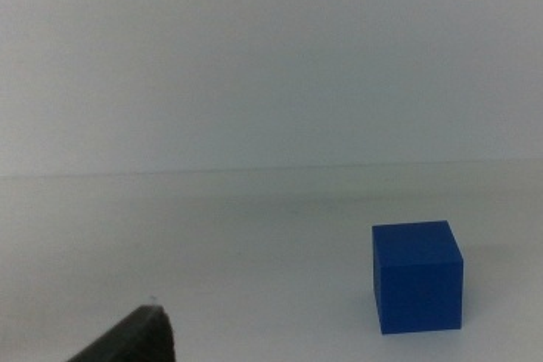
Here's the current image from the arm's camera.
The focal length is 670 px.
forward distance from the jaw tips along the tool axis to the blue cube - 25 cm
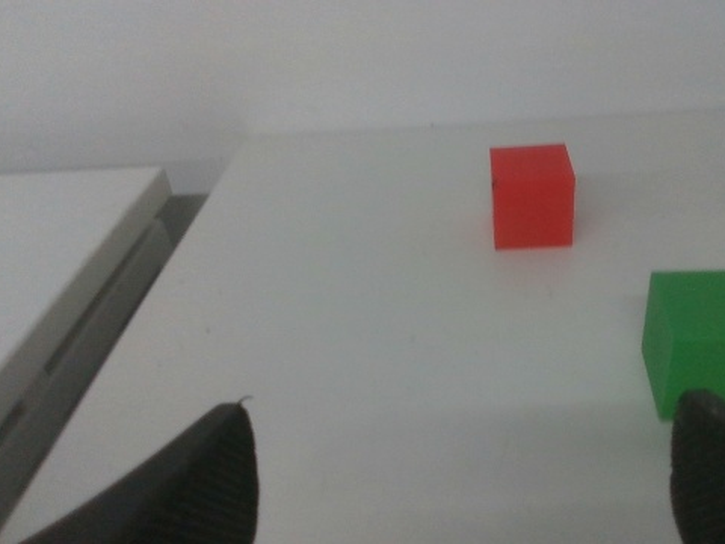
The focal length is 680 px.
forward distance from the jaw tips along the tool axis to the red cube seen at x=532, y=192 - 31 cm
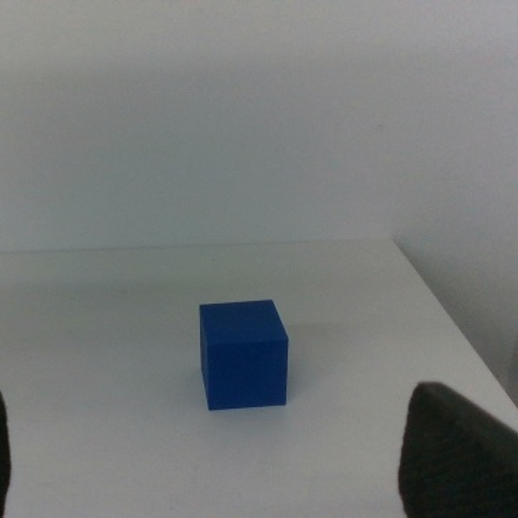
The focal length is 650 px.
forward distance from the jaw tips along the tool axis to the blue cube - 25 cm
